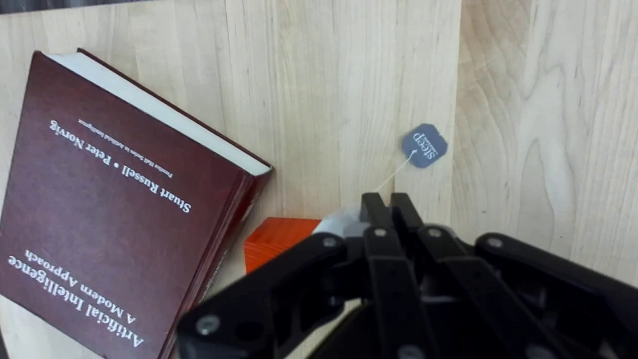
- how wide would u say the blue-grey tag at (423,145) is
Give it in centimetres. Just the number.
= 2.9
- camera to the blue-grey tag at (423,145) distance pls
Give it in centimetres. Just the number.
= 27.0
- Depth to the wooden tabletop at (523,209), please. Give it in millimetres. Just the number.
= 267
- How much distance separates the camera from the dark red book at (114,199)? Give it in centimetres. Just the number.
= 29.7
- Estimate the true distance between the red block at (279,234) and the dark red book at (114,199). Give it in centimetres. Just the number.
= 14.0
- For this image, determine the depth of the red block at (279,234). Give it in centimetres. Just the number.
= 27.8
